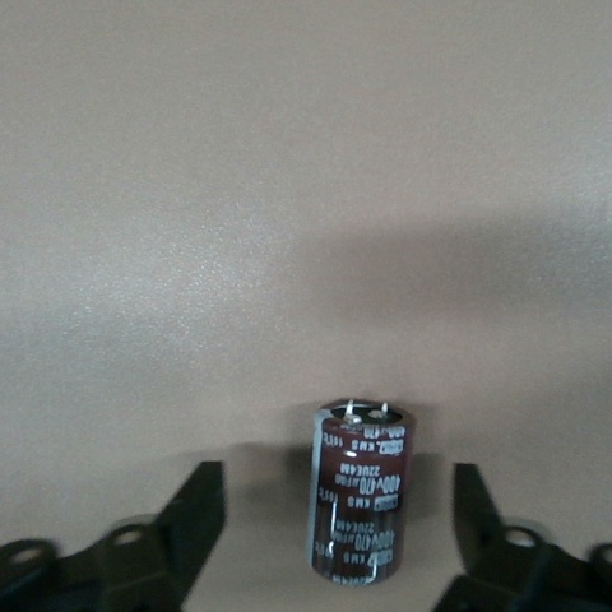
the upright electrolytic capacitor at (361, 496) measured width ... 2.7 cm.
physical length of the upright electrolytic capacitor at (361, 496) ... 5.1 cm.
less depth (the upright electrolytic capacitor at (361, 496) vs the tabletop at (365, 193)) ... The upright electrolytic capacitor.
